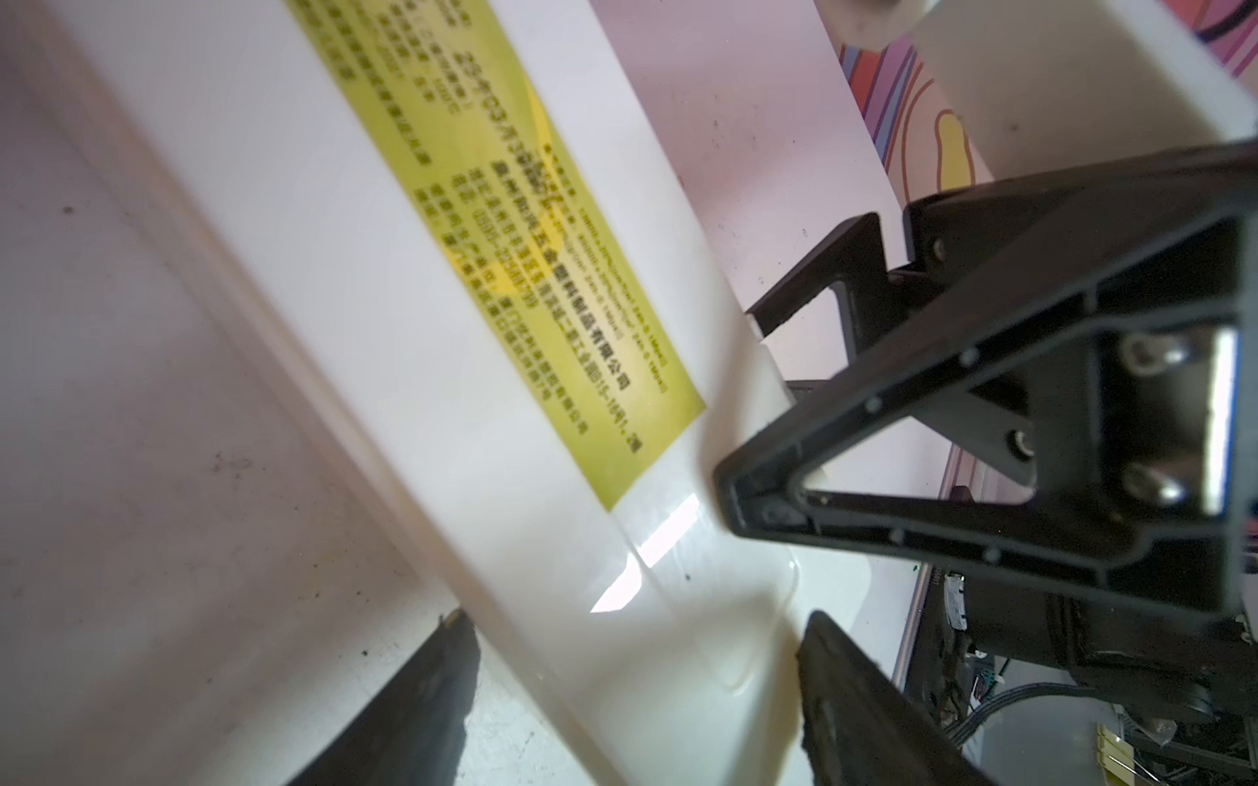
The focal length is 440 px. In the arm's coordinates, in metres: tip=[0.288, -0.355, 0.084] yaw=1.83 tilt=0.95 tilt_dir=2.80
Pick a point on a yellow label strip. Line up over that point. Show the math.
Yellow label strip: at (518, 224)
Where the gripper would land: (631, 634)
Gap right in the picture: about -0.039 m
Gap up in the picture: about 0.068 m
Picture right, in the arm's axes = (cos(yaw), sin(yaw)) = (cos(1.83), sin(1.83)) = (-0.256, 0.967)
Picture up, in the arm's axes = (-sin(yaw), cos(yaw)) = (-0.967, -0.256)
Move = gap right * picture right + gap up * picture up = -0.039 * (-0.256, 0.967) + 0.068 * (-0.967, -0.256) = (-0.056, -0.055) m
Goal = tip + move = (0.288, -0.355) + (-0.056, -0.055) = (0.232, -0.410) m
Length of the move = sqrt((-0.056)^2 + (-0.055)^2) = 0.078 m
Lined up to begin with (within 0.02 m)? 0.078 >= 0.02, so no
